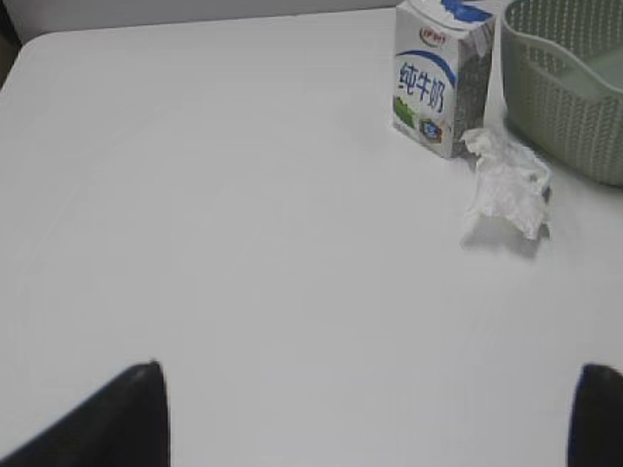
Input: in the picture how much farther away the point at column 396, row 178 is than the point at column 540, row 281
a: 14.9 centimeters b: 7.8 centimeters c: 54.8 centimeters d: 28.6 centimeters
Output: b: 7.8 centimeters
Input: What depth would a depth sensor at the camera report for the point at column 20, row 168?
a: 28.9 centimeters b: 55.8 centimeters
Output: b: 55.8 centimeters
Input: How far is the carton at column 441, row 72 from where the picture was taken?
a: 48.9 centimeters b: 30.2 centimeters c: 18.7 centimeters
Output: a: 48.9 centimeters
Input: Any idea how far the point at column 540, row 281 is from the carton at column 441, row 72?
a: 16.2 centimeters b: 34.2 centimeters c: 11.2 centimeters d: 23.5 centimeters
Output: a: 16.2 centimeters
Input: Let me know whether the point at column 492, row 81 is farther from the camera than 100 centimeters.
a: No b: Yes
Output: a: No
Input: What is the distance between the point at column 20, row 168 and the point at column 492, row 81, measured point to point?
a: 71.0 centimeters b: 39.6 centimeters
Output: b: 39.6 centimeters
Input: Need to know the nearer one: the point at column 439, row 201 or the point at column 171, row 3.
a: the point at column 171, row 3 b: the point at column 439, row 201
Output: b: the point at column 439, row 201
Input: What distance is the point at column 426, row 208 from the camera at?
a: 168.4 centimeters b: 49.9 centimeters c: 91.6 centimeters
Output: b: 49.9 centimeters
